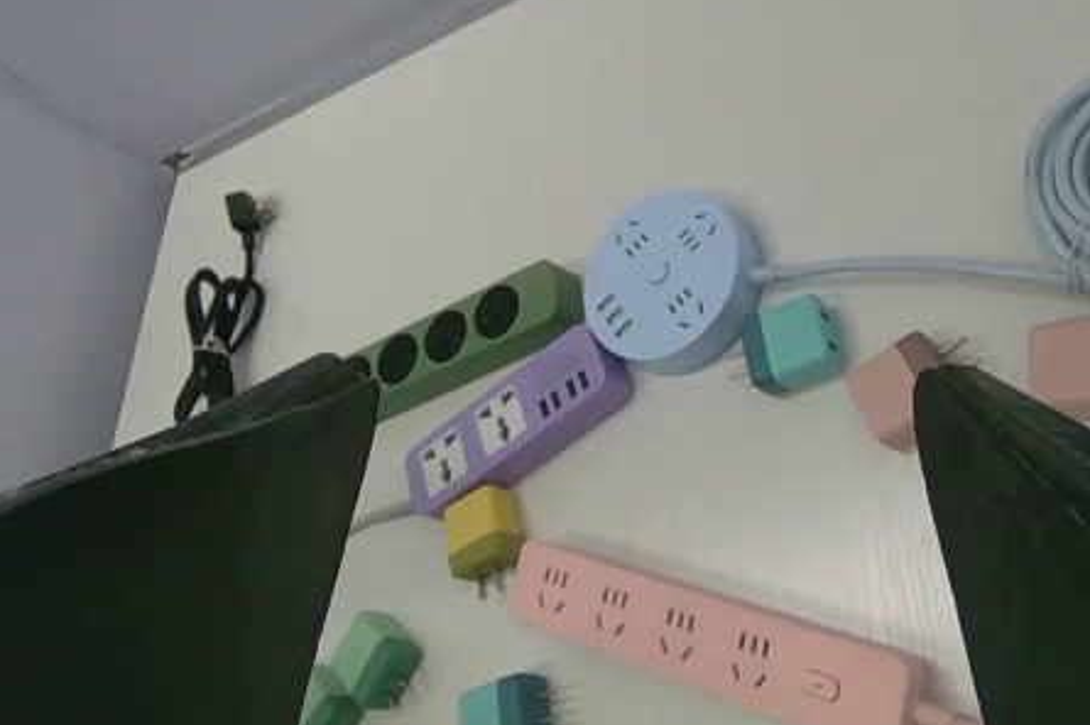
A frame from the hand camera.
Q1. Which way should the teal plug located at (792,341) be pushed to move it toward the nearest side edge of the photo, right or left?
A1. Right

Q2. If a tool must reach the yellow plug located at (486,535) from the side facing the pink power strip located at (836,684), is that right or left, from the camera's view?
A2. Right

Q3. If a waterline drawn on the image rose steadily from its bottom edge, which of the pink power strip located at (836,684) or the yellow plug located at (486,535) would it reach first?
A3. The pink power strip

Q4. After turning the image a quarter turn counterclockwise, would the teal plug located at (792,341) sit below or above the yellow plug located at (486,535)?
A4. Above

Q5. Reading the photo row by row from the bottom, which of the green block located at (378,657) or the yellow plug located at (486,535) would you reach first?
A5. The green block

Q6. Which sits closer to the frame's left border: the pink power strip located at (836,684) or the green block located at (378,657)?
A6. The green block

